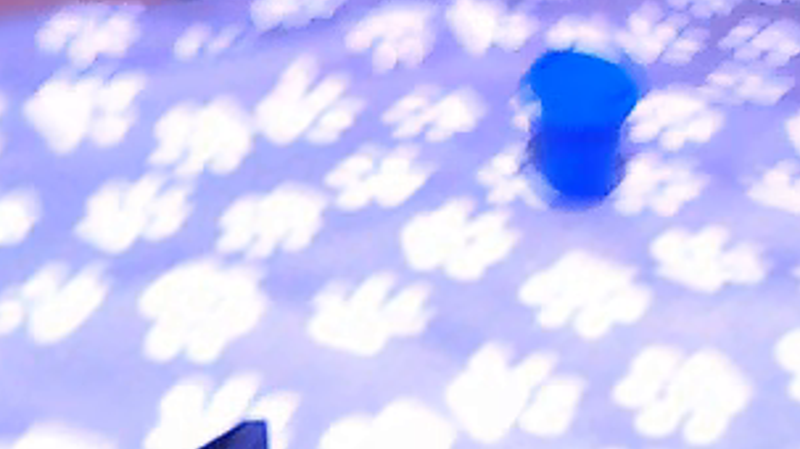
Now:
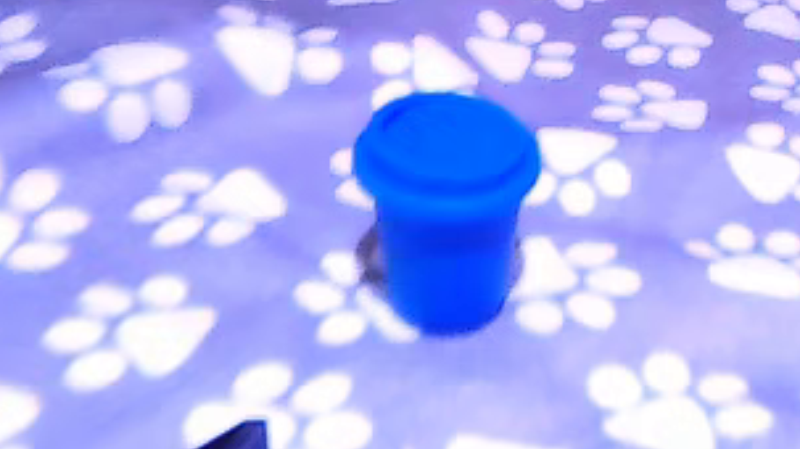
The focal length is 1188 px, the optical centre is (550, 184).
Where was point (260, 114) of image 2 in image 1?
[469, 65]
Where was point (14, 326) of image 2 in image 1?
[308, 170]
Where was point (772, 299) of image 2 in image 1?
[788, 214]
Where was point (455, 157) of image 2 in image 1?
[581, 90]
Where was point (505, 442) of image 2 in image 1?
[590, 267]
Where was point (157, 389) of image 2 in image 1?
[385, 212]
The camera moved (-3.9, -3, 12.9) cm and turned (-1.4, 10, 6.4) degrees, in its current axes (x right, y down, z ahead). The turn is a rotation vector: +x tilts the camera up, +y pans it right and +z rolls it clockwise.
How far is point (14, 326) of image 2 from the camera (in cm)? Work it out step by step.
Same point in image 1: (308, 170)
Lens distortion: small
Without the rotation = (308, 170) rotated by (1.4, -10, -6.4) degrees = (80, 180)
Disparity in y = 180 − 326 = -146 px
Pixels from centre = 180 − 184 = -4 px
Depth = (focal length × move down − pixels from centre × move ahead) ÷ disparity = (1188 × (-3) − (-4) × 12.9) ÷ (-146) = (-3564 − (-51.6)) ÷ (-146) = -3512.4 ÷ (-146) = 24.1 cm
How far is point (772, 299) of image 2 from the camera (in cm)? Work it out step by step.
Same point in image 1: (788, 214)
Lens distortion: small
Without the rotation = (788, 214) rotated by (1.4, -10, -6.4) degrees = (578, 170)
Disparity in x = 578 − 772 = -194 px
Pixels from centre = 578 − 550 = 28 px
Depth = (focal length × move right − pixels from centre × move ahead) ÷ disparity = (1188 × (-3.9) − 28 × 12.9) ÷ (-194) = (-4633.2 − 361.2) ÷ (-194) = -4994.4 ÷ (-194) = 25.7 cm
